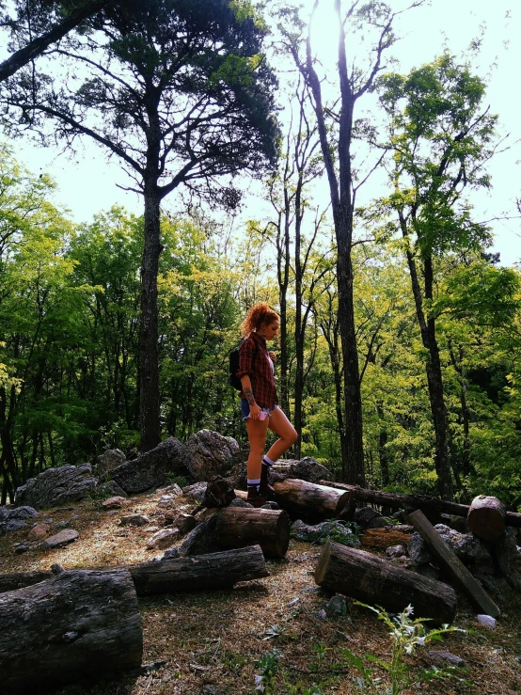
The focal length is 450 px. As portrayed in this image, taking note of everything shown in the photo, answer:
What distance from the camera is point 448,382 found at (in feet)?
63.6

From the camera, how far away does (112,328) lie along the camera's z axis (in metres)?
22.2

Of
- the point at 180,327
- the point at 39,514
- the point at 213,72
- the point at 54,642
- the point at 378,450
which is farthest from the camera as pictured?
the point at 378,450

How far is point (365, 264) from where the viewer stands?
66.1ft

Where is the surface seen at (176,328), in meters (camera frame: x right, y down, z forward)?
(-3.80, -0.85, 20.11)

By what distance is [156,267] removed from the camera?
39.3ft

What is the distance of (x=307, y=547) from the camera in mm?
4863

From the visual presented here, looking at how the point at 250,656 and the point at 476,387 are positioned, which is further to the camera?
the point at 476,387

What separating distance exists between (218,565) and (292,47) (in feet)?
40.8

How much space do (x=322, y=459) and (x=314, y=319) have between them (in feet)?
22.1

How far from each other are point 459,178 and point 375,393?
1075 centimetres

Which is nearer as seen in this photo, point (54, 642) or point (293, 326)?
point (54, 642)

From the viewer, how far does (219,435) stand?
9766 millimetres

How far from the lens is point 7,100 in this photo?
34.7 feet

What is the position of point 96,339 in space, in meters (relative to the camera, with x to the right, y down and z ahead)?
(-8.05, -0.42, 21.84)

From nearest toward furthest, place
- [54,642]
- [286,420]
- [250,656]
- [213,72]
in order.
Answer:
1. [54,642]
2. [250,656]
3. [286,420]
4. [213,72]

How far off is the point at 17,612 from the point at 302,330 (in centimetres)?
1610

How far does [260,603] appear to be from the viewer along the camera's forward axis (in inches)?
134

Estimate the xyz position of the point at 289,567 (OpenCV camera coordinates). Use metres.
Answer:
(0.27, 2.09, 4.22)

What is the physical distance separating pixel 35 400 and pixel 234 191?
11.4 metres

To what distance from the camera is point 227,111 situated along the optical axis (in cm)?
1227

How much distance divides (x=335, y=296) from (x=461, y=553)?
1738 centimetres

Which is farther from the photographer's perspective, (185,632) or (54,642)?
(185,632)
